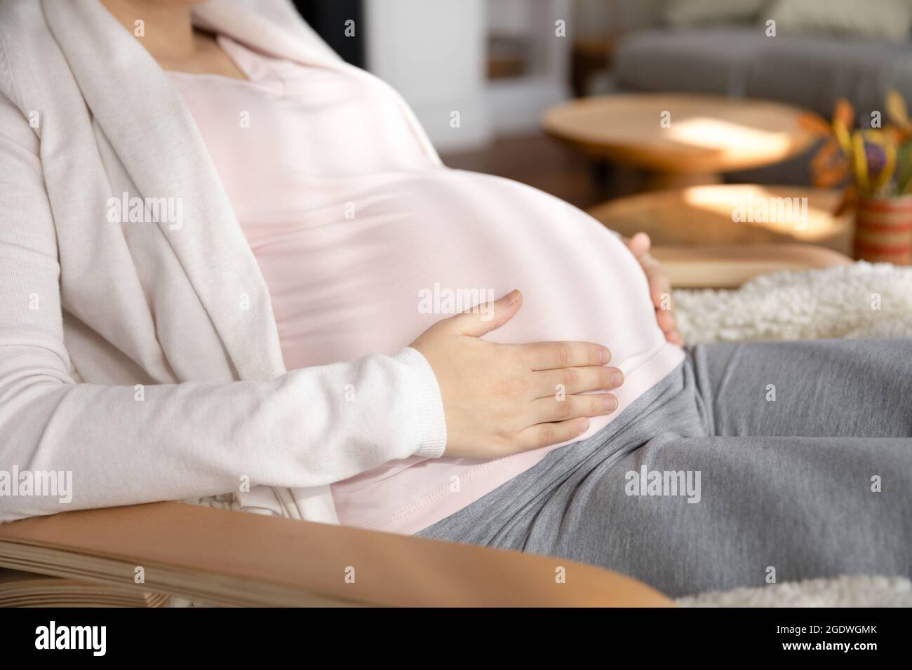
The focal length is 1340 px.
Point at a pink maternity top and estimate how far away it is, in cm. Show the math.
Location: (407, 252)
Edges: (170, 74), (604, 424)
Size in pixels = √((604 - 170)² + (424 - 74)²) = 558 px
Real size ≈ 49.9 cm
Distance = focal length · real size / size in pixels = 1340 · 49.9 / 558 = 119.8 cm
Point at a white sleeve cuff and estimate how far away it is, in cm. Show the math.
Location: (427, 404)
Edges: (414, 349), (438, 457)
Size in pixels = √((438 - 414)² + (457 - 349)²) = 111 px
Real size ≈ 8.7 cm
Distance = focal length · real size / size in pixels = 1340 · 8.7 / 111 = 105.0 cm
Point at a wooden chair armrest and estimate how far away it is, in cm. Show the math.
Location: (739, 263)
Edges: (663, 266), (851, 259)
Size in pixels = √((851 - 663)² + (266 - 259)²) = 188 px
Real size ≈ 19.9 cm
Distance = focal length · real size / size in pixels = 1340 · 19.9 / 188 = 141.8 cm
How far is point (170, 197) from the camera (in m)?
1.118
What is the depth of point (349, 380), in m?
1.028
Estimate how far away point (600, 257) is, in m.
1.235
